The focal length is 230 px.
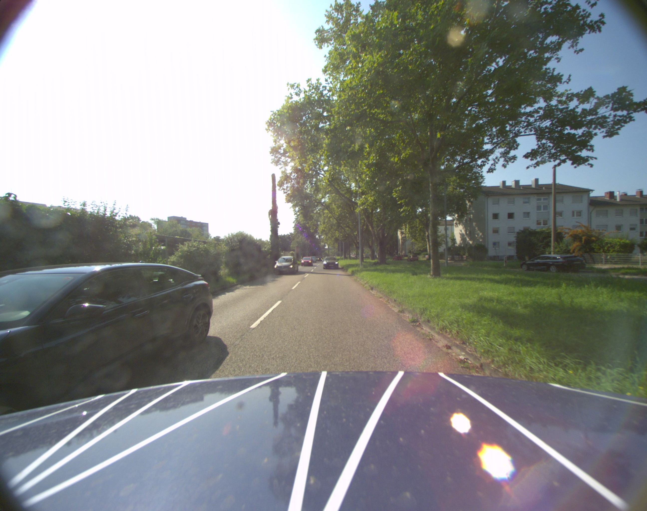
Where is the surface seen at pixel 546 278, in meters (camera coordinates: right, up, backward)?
(8.79, -0.79, -9.02)

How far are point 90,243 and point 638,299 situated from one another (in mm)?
12663

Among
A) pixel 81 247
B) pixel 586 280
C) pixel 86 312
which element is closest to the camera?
pixel 86 312

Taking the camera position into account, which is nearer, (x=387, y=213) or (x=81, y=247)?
(x=81, y=247)

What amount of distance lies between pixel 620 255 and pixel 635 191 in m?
43.2

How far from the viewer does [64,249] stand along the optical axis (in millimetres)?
5294

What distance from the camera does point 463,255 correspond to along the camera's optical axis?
1731 inches

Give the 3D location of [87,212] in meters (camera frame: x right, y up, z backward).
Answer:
(-6.55, 1.24, -6.26)

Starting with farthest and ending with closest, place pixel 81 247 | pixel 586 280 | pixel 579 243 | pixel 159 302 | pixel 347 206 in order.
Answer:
pixel 347 206 > pixel 579 243 > pixel 586 280 > pixel 81 247 > pixel 159 302

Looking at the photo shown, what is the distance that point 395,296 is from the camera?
6945 mm

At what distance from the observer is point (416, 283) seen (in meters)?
8.99

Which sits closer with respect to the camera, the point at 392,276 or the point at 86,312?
the point at 86,312

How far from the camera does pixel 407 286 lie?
8310 millimetres

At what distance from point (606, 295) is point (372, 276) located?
7598 mm

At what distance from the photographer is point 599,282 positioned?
785cm

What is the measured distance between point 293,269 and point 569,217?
2139 inches

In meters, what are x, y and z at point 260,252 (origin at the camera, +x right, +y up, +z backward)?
(-5.88, 0.55, -20.80)

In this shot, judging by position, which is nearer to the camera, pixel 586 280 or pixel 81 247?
pixel 81 247

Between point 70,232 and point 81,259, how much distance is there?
101 cm

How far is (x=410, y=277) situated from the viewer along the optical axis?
10.8 metres

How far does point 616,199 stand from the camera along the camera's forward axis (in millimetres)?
43064

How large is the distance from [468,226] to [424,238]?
33.0ft

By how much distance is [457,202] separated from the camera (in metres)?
39.5
